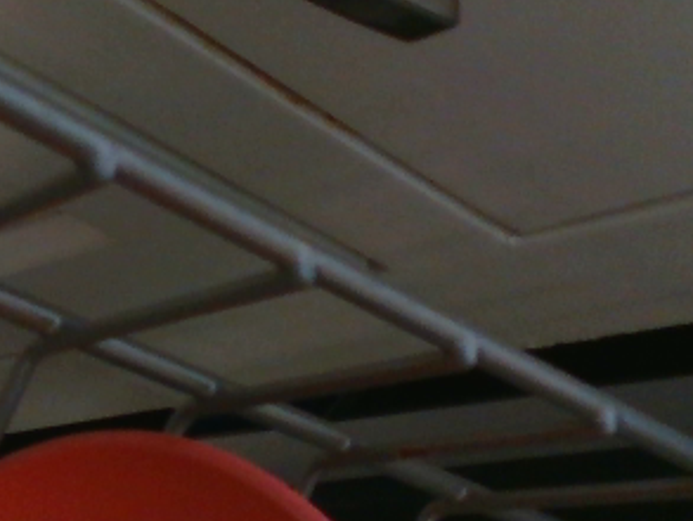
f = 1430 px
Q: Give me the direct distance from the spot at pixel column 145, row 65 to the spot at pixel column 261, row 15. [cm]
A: 3.6cm
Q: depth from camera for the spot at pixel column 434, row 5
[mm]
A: 240mm
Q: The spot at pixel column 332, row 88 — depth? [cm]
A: 30.8cm
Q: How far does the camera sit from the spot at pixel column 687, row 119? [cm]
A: 30.0cm
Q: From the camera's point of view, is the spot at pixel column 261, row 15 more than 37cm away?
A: no
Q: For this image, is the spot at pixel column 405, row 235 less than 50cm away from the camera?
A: yes
